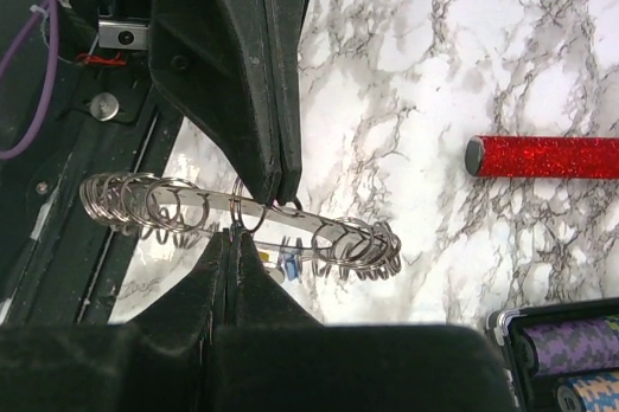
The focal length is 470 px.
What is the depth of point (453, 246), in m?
0.43
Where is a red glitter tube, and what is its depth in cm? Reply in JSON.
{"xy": [492, 155], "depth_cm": 41.8}
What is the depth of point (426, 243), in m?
0.44
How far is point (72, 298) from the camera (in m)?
0.43
